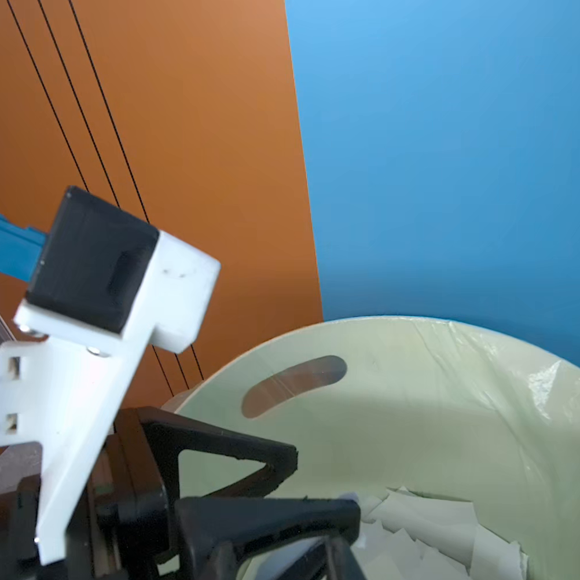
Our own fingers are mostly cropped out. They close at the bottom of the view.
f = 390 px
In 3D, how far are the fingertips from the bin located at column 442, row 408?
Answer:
The bin is 9.3 inches away.
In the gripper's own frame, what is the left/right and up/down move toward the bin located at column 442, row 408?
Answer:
It's 4.7 inches right and 3.5 inches down in the gripper's frame.
